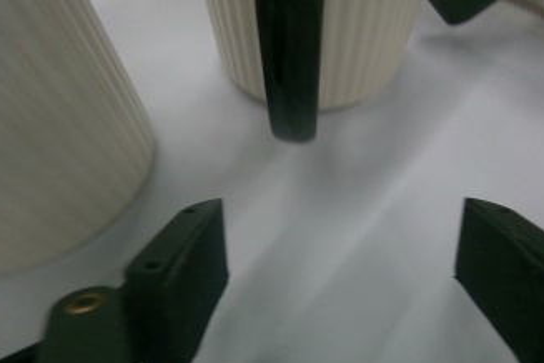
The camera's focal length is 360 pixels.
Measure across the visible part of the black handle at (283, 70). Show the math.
Physical size ≈ 1.4 cm
Edges: (263, 70), (318, 70)
Apparent size = 318 − 263 = 55 px
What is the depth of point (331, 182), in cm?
14.0
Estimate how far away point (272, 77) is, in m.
0.093
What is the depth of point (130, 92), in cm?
12.3
